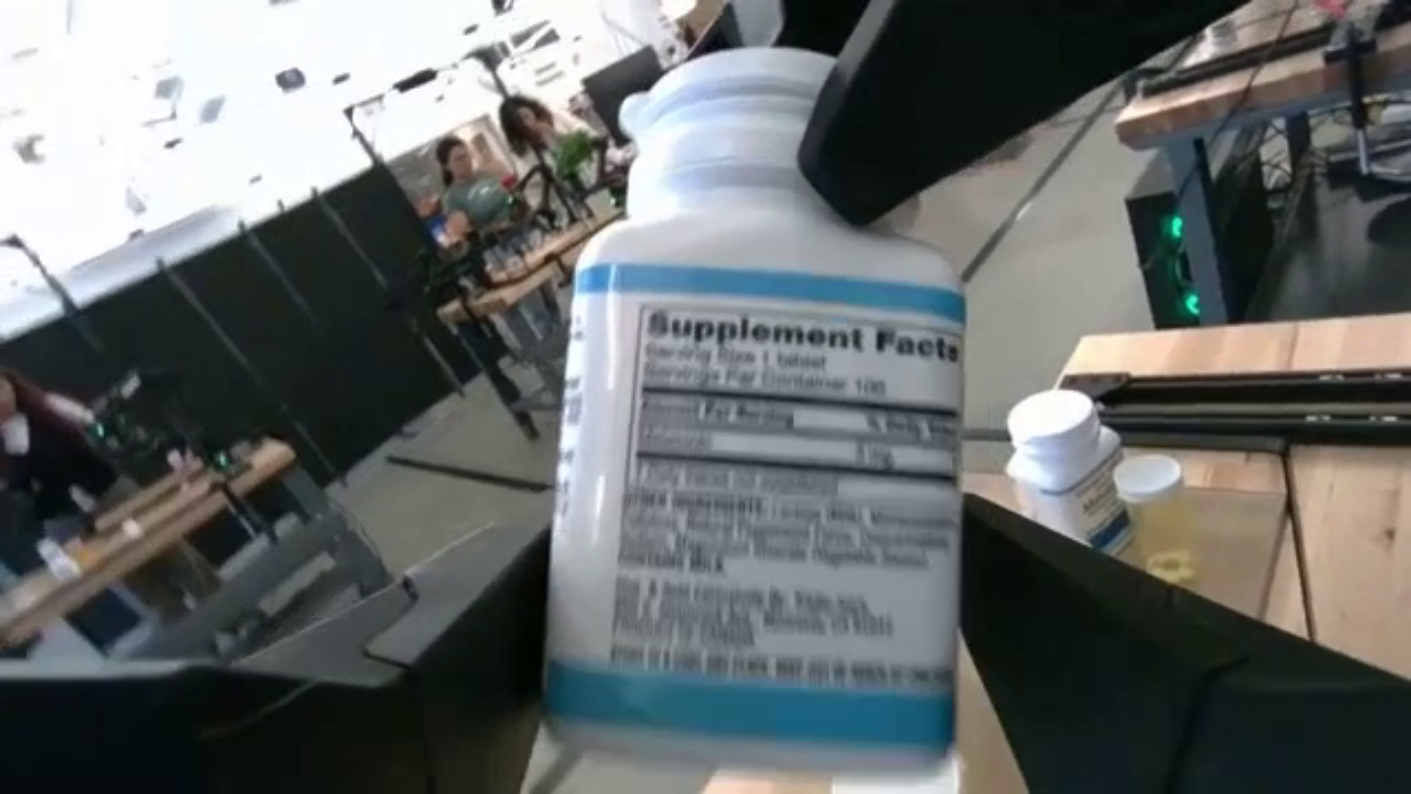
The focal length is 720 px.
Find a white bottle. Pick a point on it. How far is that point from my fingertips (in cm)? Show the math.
Where the fingertips would meet: pixel (776, 527), depth ≈ 11.0 cm
White bottle: pixel (757, 570), depth ≈ 7.9 cm
Forward = object depth - fingertip depth = 7.9 - 11.0 = -3.1 cm
Right of the fingertips ≈ -0.5 cm
Down from the fingertips ≈ 0.0 cm
Total distance = √(forward² + right² + down²) = √((-3.1)² + (-0.5)² + 0.0²) = 3.1 cm
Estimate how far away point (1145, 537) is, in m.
0.331
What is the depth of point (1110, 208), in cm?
319.8
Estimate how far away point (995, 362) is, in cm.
254.8
